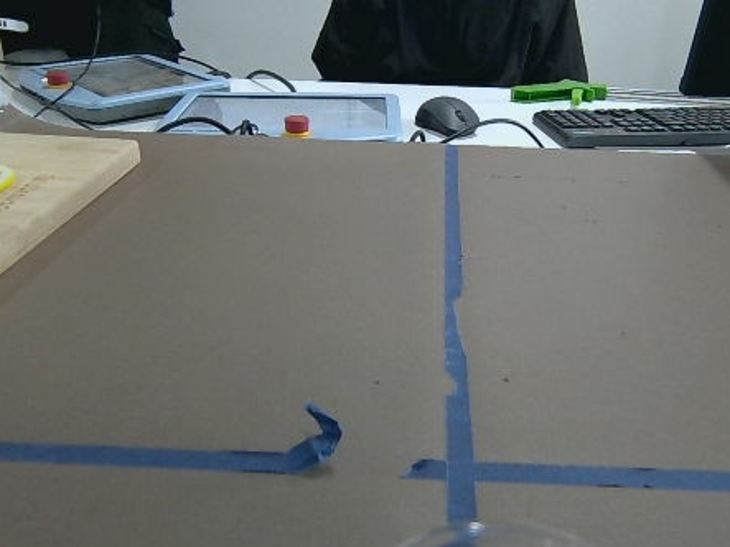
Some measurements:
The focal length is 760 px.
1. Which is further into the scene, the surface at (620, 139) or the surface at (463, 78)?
the surface at (463, 78)
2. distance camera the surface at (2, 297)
39.0 centimeters
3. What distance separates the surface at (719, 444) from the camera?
28.7 centimeters
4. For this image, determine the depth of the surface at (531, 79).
155.0 centimeters
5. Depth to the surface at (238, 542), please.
24.7 centimeters
